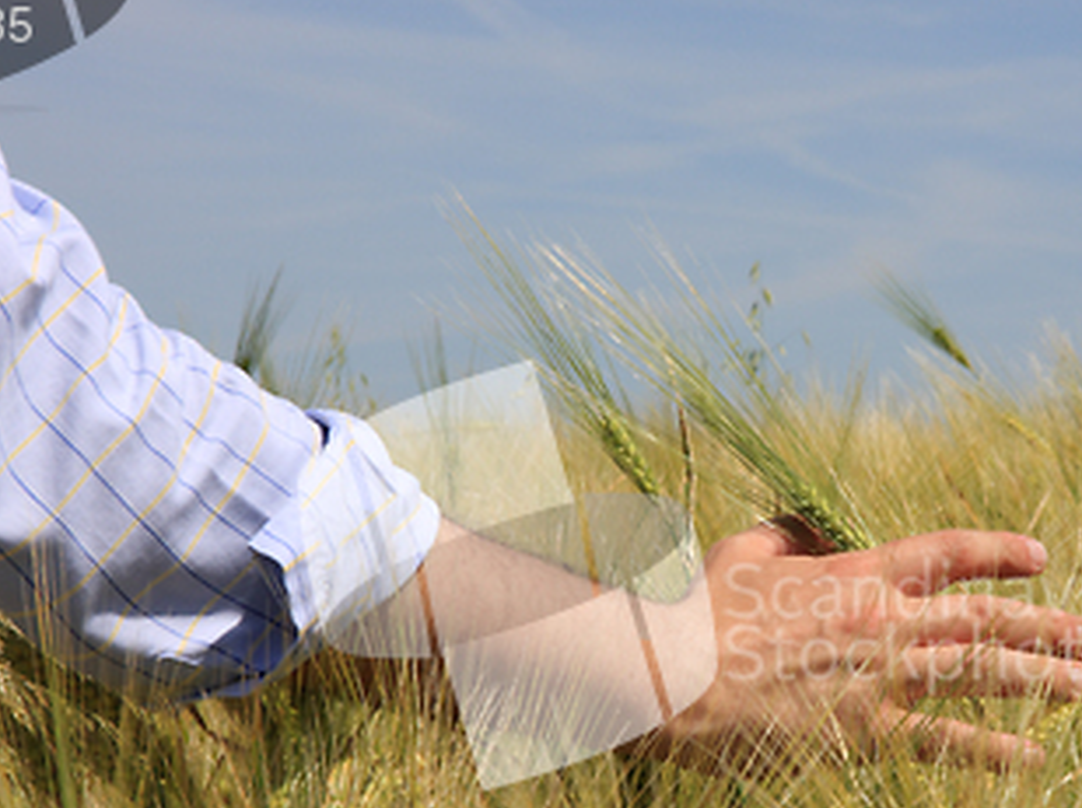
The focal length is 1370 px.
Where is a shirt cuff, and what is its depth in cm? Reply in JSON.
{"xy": [344, 533], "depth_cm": 59.1}
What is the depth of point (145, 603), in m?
0.570
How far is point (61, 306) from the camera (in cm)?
52.7
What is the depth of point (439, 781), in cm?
62.5
